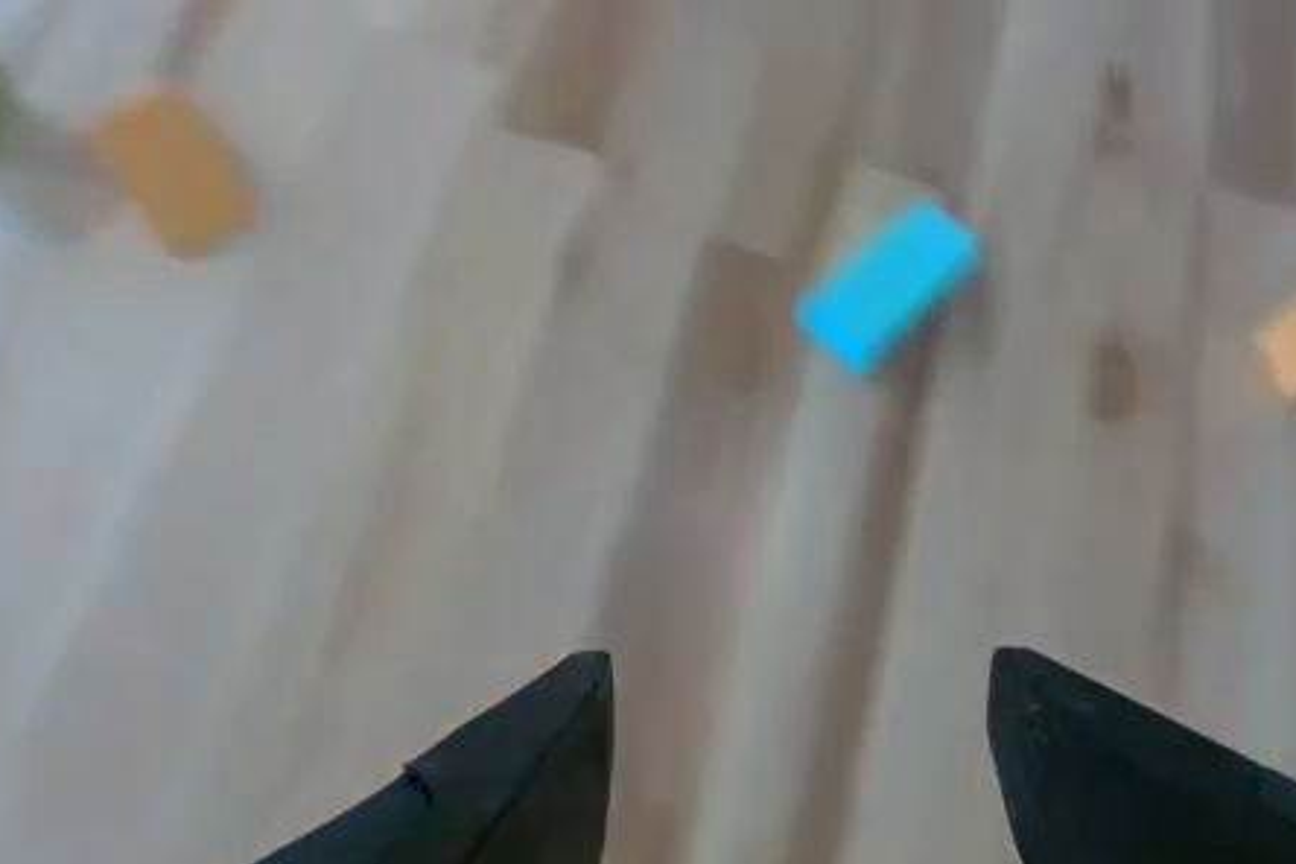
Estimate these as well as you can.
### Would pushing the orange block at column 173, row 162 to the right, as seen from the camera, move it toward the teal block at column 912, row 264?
yes

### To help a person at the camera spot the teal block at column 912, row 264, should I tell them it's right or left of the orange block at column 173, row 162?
right

